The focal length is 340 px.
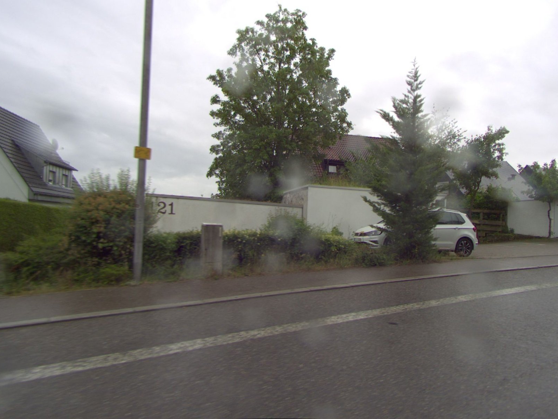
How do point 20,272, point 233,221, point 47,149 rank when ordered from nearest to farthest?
point 20,272, point 233,221, point 47,149

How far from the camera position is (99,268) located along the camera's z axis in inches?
250

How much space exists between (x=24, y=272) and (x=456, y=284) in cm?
805

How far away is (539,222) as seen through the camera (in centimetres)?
2095

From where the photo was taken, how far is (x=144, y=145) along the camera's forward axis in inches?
248

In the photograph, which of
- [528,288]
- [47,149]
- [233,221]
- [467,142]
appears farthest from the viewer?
[47,149]

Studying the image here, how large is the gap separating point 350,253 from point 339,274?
2.52 ft

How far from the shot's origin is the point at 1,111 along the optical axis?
942 inches

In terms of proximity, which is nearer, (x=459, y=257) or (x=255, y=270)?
(x=255, y=270)

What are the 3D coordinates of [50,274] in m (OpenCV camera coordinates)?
(-3.94, 1.07, 5.91)

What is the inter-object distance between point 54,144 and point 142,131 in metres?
28.0

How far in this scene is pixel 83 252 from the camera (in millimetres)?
6387

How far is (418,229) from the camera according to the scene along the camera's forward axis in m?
9.53

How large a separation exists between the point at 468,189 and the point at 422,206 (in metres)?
15.7

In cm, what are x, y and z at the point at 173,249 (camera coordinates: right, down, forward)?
(-228, 83, 743)

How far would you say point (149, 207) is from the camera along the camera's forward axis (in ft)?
23.2

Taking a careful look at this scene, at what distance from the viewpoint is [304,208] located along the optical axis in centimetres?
1283

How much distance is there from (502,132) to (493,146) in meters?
1.94

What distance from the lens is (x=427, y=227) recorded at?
32.7 feet

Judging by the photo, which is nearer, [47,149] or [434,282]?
[434,282]

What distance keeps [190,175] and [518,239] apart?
18573mm

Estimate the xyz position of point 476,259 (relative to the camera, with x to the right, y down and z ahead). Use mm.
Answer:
(5866, 1433, 10188)
